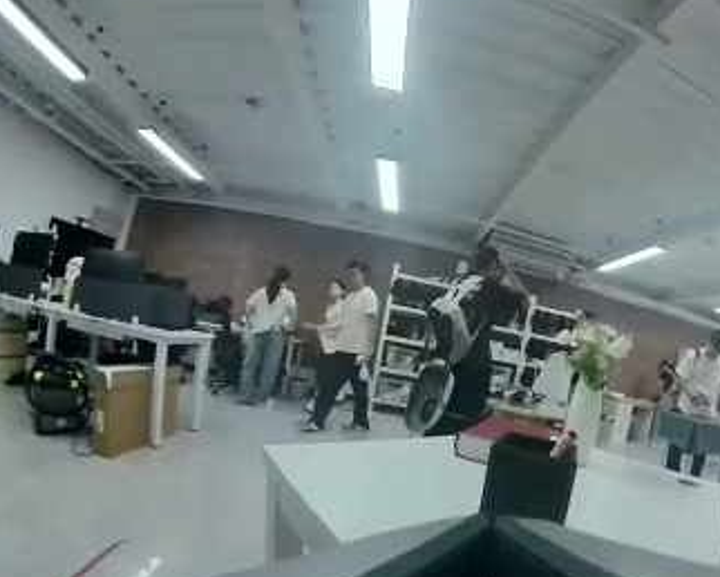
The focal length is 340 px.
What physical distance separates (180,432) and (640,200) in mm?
4678

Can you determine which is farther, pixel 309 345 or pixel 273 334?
pixel 309 345

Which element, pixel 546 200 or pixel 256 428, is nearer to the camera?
pixel 256 428

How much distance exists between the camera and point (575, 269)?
13.639 feet

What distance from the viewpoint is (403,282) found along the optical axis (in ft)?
14.915

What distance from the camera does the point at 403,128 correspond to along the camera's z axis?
313.5cm

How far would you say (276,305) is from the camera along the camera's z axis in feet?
12.327

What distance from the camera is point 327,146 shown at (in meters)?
3.661

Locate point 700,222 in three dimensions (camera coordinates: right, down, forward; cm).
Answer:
(341.2, -91.2, 238.1)

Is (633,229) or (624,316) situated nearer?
(633,229)

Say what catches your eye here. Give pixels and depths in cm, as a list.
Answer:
- holder [526,479]: 25.3 cm

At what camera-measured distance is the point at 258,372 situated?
385.8cm

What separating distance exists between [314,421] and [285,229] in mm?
2865

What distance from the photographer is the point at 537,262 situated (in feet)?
14.278

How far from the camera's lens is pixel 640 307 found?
3.809m

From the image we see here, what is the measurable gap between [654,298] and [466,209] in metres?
3.201

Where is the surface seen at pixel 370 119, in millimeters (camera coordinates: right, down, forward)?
(27, -1562, 3150)

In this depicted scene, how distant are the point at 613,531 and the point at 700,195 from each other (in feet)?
11.853
